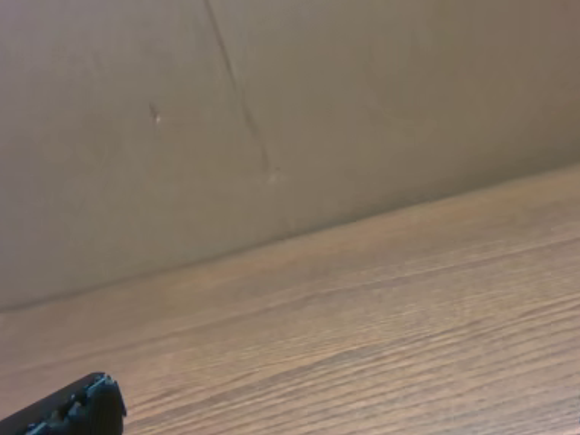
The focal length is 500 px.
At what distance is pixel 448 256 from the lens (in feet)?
1.596

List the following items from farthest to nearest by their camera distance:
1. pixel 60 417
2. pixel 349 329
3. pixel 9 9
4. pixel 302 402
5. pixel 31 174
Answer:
pixel 31 174
pixel 9 9
pixel 349 329
pixel 302 402
pixel 60 417

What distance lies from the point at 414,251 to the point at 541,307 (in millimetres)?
166

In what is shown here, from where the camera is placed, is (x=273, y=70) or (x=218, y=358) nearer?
(x=218, y=358)

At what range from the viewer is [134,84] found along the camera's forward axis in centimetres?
57.4

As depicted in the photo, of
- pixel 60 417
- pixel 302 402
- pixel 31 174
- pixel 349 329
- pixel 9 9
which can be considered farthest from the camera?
pixel 31 174

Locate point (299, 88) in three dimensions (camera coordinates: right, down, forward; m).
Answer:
(0.012, -0.147, 0.568)

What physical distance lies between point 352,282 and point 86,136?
35.7cm

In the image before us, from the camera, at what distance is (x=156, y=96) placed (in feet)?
1.902

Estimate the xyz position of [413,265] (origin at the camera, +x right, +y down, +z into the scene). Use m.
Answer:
(0.127, 0.049, 0.495)

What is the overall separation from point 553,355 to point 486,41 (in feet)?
1.192

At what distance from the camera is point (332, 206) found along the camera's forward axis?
0.639m

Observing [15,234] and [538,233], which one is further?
[15,234]

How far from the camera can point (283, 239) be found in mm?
665

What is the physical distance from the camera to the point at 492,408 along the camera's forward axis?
30.3 cm

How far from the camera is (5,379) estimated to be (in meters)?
0.568

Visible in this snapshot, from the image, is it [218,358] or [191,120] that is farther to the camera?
[191,120]

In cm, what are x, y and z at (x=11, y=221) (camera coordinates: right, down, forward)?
(-35.1, 0.5, 67.5)

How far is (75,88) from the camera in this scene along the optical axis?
1.910 ft

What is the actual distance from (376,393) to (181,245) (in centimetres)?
39.4

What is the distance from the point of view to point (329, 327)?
1.471ft

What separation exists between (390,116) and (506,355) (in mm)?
327

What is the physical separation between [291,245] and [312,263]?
0.232 feet
